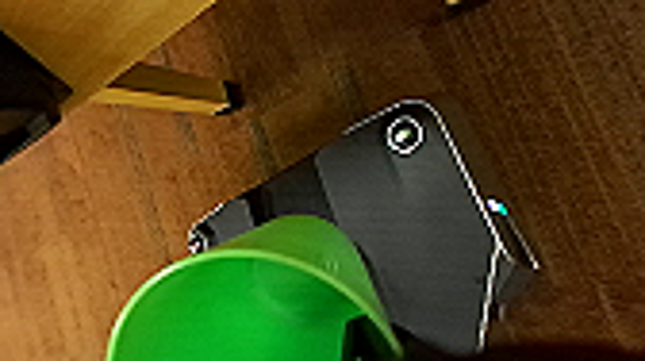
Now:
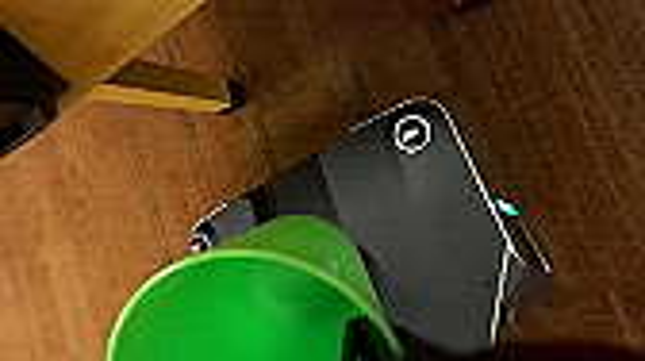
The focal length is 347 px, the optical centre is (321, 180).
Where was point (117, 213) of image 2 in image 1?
[116, 213]
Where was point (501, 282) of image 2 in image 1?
[489, 279]
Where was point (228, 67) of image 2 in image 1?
[225, 69]
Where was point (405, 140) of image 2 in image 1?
[397, 140]
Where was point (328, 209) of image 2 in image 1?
[324, 209]
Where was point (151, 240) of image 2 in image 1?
[151, 240]
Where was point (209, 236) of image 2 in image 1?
[206, 235]
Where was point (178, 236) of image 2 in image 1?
[177, 236]
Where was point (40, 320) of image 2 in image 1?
[40, 321]
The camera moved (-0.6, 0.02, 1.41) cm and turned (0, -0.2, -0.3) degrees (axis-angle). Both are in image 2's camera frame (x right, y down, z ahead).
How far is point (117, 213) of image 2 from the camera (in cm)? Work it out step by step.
In image 1: (116, 213)
Lens distortion: small
Corrected for the turn = (116, 213) rotated by (0, 0.2, 0.3) degrees = (117, 212)
Disparity in y = 212 − 213 = -1 px, too small to triangulate
Estimated depth ≈ 146.7 cm
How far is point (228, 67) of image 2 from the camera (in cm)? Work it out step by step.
In image 1: (225, 69)
Lens distortion: small
Corrected for the turn = (225, 69) rotated by (0, 0.2, 0.3) degrees = (227, 69)
Disparity in y = 69 − 67 = 2 px, too small to triangulate
Estimated depth ≈ 106.4 cm
